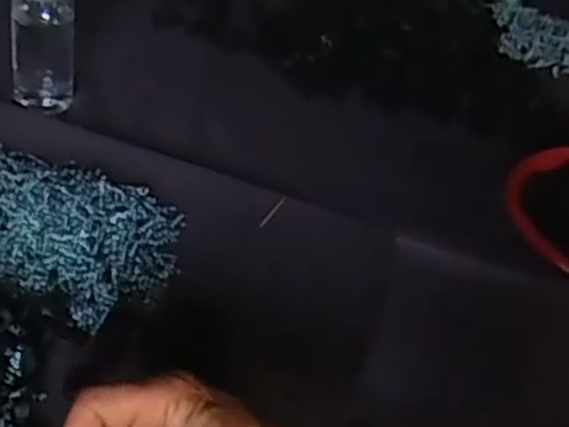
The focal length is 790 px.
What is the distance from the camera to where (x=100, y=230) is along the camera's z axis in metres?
0.58

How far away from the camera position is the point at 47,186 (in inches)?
23.56

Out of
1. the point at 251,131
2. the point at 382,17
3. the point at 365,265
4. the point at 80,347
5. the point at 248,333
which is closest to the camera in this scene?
the point at 80,347

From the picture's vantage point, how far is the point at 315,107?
0.85 m

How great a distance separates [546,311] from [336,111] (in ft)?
0.95

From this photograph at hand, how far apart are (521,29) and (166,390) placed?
83.9cm

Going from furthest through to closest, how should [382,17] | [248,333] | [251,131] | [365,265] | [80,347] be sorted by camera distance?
[382,17], [251,131], [365,265], [248,333], [80,347]

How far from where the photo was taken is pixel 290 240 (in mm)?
675

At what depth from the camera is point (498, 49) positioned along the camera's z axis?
3.306ft

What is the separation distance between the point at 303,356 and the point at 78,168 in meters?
0.24

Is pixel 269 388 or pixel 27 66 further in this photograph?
pixel 27 66

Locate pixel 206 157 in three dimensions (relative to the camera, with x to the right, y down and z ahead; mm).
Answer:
(-74, -53, 744)

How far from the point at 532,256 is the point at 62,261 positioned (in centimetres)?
38.9

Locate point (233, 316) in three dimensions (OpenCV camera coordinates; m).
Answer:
(-0.038, 0.075, 0.584)

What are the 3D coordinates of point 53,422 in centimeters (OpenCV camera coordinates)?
(-14.2, 12.9, 47.8)

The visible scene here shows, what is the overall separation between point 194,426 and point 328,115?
52.3cm

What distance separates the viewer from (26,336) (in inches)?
19.05

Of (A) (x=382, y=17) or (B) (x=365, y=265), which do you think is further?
(A) (x=382, y=17)

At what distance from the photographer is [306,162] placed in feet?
2.52

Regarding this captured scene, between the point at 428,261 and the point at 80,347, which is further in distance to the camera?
the point at 428,261

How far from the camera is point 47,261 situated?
54.6cm

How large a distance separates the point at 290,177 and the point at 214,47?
25.0 centimetres

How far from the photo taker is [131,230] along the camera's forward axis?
0.60 metres
